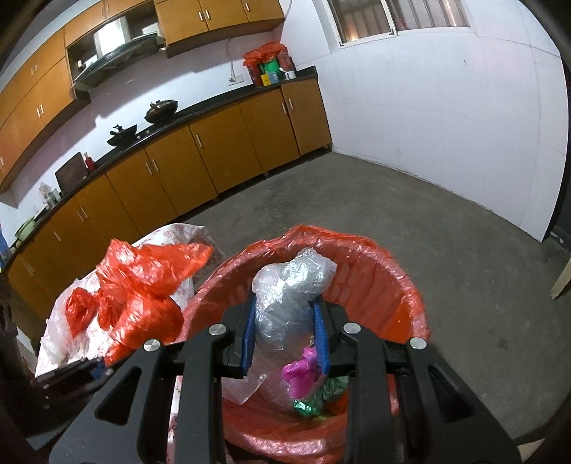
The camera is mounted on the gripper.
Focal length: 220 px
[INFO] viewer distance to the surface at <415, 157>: 1.22 metres.
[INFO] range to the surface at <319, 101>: 1.72 metres.
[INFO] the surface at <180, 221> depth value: 1.73 metres.
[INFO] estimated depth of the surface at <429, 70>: 0.76 metres.
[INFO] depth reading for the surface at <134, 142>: 1.31 metres.
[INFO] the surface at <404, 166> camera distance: 1.36 metres.
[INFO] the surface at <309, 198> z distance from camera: 1.44 metres.
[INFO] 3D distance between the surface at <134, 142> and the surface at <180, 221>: 0.79 metres.
